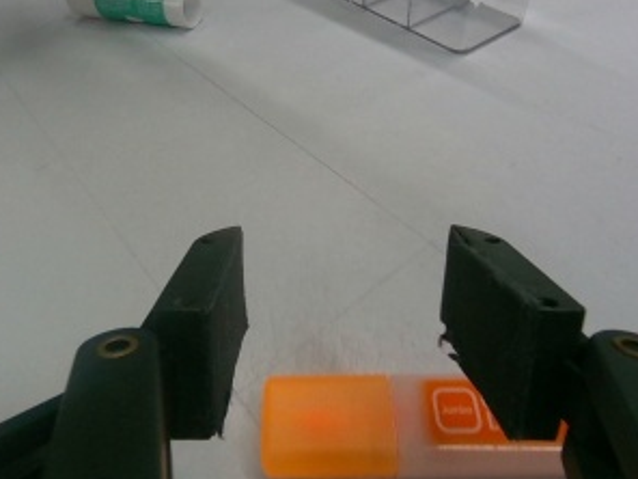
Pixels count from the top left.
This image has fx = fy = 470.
<question>Which is nearer to us in this shot, the surface at (363, 44) or the highlighter at (365, 426)?</question>
<answer>The highlighter at (365, 426).</answer>
<question>When you look at this picture and think about how far things are from the camera, which would you say is nearer, the surface at (294, 201) or the surface at (430, 380)?</question>
<answer>The surface at (430, 380).</answer>
<question>closer to camera: the surface at (615, 257) or the surface at (580, 96)?</question>
<answer>The surface at (615, 257).</answer>
<question>please estimate depth for the surface at (82, 365)</question>
<answer>62 mm.</answer>
